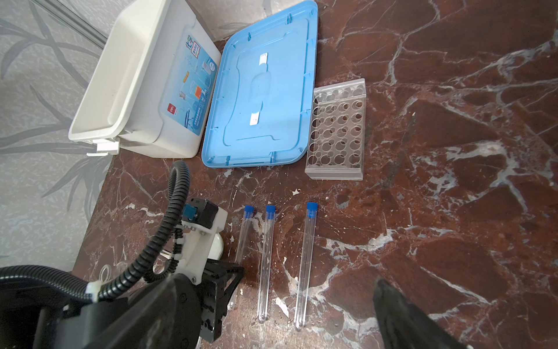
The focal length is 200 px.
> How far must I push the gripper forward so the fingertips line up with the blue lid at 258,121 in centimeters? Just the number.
33.9
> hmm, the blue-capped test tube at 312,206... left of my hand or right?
right
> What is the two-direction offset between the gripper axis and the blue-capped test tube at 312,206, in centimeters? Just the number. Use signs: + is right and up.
[6.4, -8.2]
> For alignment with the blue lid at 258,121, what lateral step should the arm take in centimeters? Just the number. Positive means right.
-2.2
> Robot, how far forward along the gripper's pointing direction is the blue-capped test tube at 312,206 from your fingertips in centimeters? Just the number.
18.0
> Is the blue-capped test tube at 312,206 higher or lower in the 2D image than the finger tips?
higher
